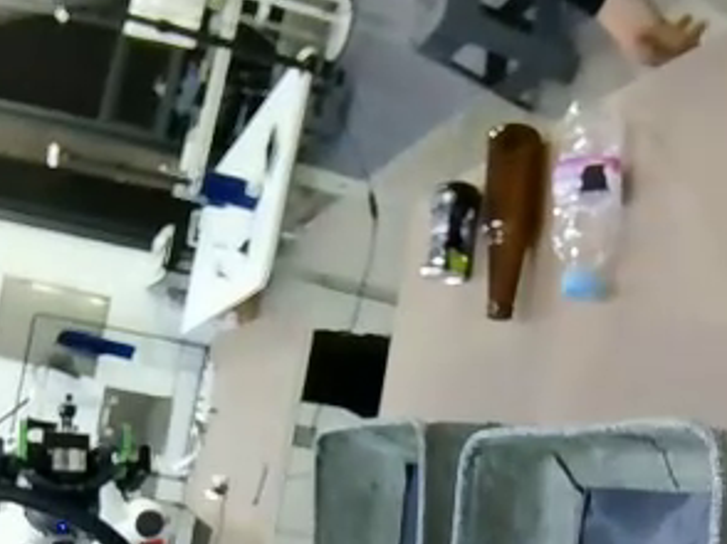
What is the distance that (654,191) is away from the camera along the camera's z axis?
704 mm

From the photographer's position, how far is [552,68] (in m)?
2.625

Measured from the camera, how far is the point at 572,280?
0.737 metres

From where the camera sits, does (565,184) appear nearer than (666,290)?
No

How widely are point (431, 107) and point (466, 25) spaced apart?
81.6 centimetres

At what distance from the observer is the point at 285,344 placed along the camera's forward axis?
2.116m

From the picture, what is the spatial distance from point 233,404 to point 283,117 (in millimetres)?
805

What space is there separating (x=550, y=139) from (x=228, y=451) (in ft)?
5.406

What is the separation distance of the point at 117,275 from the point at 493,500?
196.36 inches

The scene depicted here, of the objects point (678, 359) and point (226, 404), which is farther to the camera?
point (226, 404)

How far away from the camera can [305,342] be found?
2000 mm

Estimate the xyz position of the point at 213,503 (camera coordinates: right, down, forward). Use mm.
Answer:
(-394, 614, 2326)

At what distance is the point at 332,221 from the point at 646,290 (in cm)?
264.6

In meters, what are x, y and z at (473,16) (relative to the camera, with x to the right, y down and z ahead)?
(0.353, -0.797, 2.737)

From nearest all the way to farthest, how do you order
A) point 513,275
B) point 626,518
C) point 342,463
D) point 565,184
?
point 626,518 < point 565,184 < point 513,275 < point 342,463

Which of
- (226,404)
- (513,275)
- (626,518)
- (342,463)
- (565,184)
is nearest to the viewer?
(626,518)

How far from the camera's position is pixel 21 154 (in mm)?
5281

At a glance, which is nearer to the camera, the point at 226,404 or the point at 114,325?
the point at 226,404

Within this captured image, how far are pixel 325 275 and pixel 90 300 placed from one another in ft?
8.719

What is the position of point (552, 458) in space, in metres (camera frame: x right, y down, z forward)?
(0.150, 0.142, 0.686)

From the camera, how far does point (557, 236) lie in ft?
2.497

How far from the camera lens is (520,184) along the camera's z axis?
2.873ft

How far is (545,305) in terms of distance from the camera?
830 mm
